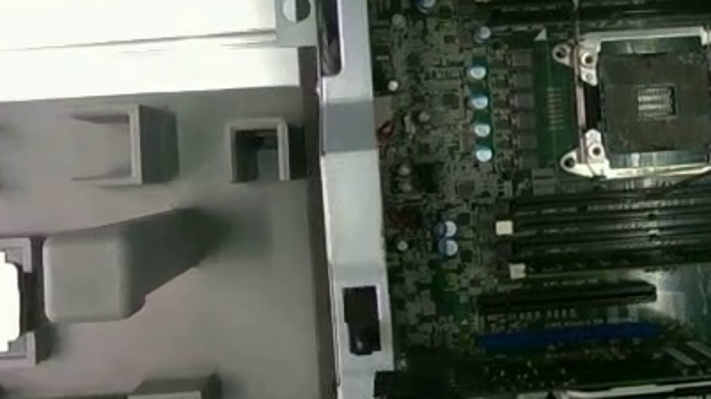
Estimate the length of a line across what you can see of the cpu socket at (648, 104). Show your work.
Physical span ~ 7.3 cm
Edge pixels: (644, 31), (653, 173)
Span in pixels = sqrt((653 - 644)**2 + (173 - 31)**2) = 142 px
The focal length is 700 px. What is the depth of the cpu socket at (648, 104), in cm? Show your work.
Distance from the camera = focal length * physical span / span in pixels = 700 * 7.3 / 142 = 36.0 cm
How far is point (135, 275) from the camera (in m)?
0.23
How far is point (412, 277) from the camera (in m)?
0.35
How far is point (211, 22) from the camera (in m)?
0.38
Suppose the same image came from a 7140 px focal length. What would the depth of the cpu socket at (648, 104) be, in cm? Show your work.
Distance from the camera = focal length * physical span / span in pixels = 7140 * 7.3 / 142 = 367.1 cm
